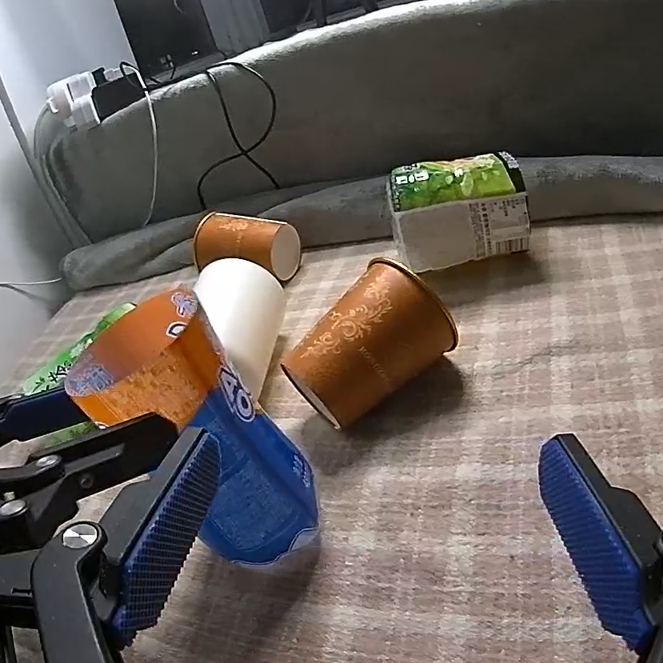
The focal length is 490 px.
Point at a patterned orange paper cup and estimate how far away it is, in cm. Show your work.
Pixel: (387, 327)
Endpoints: (309, 402), (429, 288)
Size in the image = sqrt((429 - 309)^2 + (402 - 288)^2) = 166 px
Physical size: about 8.7 cm
Distance from the camera = focal length * physical size / size in the image = 490 * 8.7 / 166 = 25.7 cm
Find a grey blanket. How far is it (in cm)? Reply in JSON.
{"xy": [565, 186], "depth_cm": 37.3}
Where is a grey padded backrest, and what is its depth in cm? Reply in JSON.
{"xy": [609, 67], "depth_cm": 35.0}
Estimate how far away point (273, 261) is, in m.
0.415
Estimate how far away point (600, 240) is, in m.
0.357
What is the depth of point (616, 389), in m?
0.241
